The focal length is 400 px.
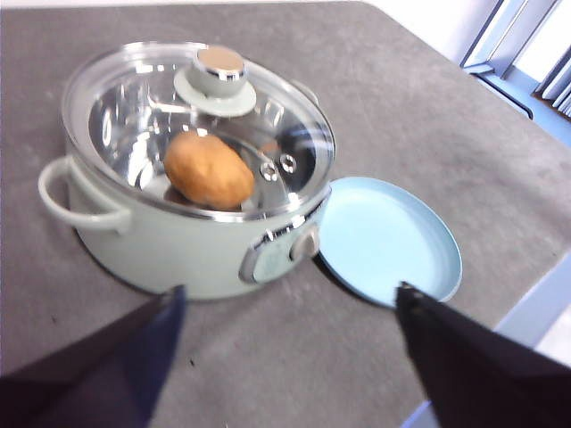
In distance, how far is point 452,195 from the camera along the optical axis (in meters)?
0.638

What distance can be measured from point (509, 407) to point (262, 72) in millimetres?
426

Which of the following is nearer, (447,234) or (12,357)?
(12,357)

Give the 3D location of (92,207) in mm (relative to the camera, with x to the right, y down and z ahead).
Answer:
(-156, -6, 318)

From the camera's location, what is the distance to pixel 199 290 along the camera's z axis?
36.3cm

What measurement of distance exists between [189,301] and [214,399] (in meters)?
0.098

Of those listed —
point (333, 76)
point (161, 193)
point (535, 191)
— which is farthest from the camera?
point (333, 76)

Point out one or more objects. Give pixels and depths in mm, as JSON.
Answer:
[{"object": "light blue plate", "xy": [388, 237], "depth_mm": 527}, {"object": "orange-brown potato", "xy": [206, 169], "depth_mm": 378}, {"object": "steamer", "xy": [178, 241], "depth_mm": 315}]

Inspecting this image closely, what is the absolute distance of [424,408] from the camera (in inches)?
15.41

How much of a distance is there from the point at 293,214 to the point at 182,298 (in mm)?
208

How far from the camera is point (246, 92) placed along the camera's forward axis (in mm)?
351

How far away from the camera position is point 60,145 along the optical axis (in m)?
0.492

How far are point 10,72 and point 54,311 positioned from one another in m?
0.381

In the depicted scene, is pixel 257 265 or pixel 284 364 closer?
pixel 257 265

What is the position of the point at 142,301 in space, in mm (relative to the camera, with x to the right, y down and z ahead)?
(-145, 84, 392)

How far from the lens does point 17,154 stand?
0.466m

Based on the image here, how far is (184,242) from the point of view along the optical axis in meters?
0.316

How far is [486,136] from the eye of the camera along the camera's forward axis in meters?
0.797
